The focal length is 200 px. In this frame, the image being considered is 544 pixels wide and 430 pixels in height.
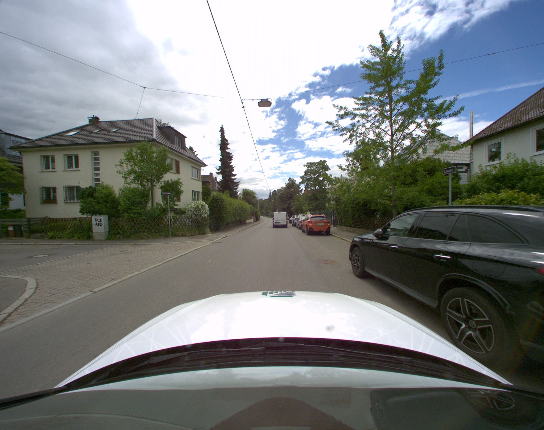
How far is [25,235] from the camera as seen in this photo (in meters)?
13.3

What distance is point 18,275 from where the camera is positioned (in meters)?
5.82

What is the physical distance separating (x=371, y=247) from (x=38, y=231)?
20.4 meters

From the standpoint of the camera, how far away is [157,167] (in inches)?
527

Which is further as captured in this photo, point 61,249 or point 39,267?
point 61,249

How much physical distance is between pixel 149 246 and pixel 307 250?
322 inches

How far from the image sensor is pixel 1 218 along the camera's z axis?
48.6 ft

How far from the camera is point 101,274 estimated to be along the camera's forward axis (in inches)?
228

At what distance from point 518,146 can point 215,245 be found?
19791 mm

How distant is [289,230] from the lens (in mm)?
20809

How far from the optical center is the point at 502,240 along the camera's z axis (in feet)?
6.66

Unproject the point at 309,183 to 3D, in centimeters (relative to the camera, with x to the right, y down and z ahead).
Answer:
(720, -641, 4384)

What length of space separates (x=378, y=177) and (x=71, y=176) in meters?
23.6

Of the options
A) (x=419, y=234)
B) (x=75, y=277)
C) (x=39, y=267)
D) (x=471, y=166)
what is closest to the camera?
(x=419, y=234)

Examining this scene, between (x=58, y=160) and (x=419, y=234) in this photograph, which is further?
(x=58, y=160)

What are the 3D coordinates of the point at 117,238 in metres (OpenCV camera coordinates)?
(-9.81, 1.50, 12.61)

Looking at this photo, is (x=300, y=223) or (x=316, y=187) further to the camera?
(x=316, y=187)

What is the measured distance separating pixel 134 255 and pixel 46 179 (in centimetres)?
1730

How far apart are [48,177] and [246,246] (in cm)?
1998

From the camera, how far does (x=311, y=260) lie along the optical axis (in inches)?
262

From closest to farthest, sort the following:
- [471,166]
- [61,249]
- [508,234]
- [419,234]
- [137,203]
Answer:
[508,234]
[419,234]
[61,249]
[137,203]
[471,166]

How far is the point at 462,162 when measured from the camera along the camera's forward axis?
22.2 metres

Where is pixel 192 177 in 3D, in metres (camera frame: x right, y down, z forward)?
(-9.58, -4.17, 23.49)
